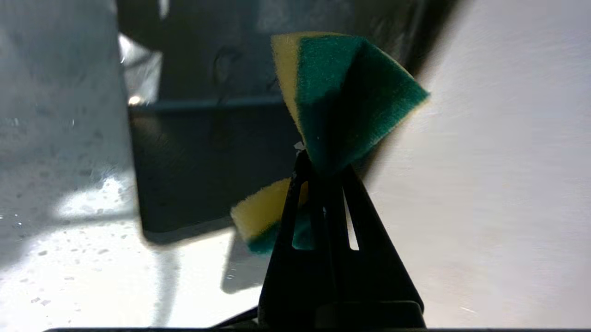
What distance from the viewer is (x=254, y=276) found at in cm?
26.2
